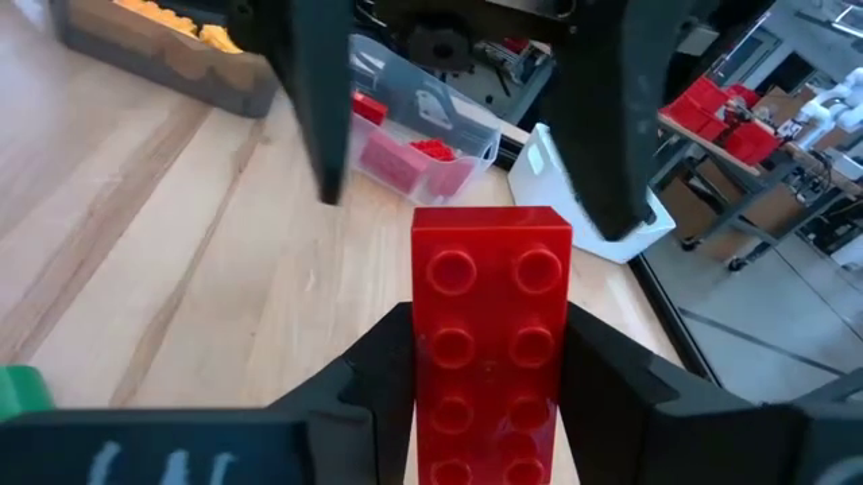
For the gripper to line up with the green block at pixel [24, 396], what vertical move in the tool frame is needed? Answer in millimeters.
60 mm down
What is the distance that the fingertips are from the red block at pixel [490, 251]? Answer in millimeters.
Around 29 mm
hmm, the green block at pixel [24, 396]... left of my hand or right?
Left
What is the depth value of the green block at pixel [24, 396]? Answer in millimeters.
Around 171 mm
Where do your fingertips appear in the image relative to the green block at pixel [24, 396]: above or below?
Above
